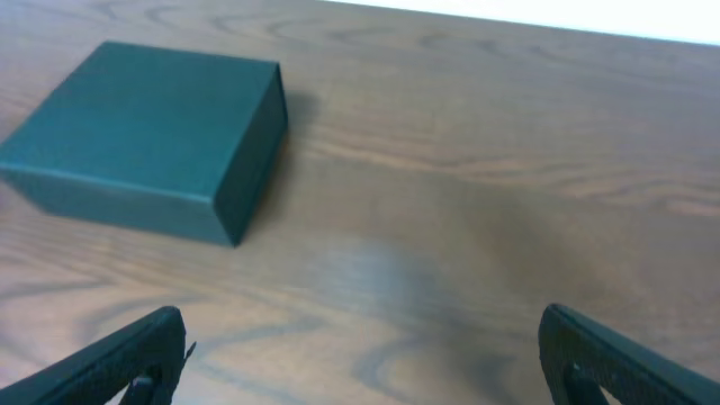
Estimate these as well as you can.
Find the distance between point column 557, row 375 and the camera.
0.084 m
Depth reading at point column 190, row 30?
0.557 m
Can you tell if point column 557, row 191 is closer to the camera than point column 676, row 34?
yep
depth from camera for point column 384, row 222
0.369 m
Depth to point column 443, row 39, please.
0.557 m
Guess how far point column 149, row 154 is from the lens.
0.305 m
